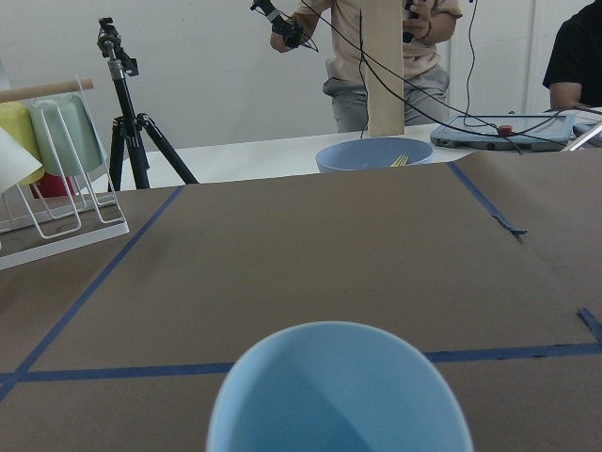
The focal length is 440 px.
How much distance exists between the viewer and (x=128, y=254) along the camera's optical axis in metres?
0.471

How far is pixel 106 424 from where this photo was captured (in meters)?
0.263

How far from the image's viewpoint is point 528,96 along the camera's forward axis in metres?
2.411

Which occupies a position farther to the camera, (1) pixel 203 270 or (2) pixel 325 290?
(1) pixel 203 270

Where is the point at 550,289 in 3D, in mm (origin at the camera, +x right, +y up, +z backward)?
(191, -47, -335)

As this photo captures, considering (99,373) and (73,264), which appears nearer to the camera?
(99,373)

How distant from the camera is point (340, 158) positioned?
80.1cm

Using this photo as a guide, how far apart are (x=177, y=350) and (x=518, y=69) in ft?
8.452

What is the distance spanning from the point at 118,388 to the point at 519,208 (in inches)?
16.43

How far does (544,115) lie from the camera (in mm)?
1098

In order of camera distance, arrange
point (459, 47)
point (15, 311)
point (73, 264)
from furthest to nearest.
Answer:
point (459, 47), point (73, 264), point (15, 311)

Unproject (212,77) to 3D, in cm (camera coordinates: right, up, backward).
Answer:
(-48.5, 81.8, -237.5)

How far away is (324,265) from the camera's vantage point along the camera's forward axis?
1.334 ft

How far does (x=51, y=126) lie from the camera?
487mm

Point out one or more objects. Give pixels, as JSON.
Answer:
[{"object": "cup", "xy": [339, 395]}]

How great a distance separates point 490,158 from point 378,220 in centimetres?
24.5

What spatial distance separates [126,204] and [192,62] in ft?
6.413

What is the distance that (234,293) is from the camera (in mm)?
378
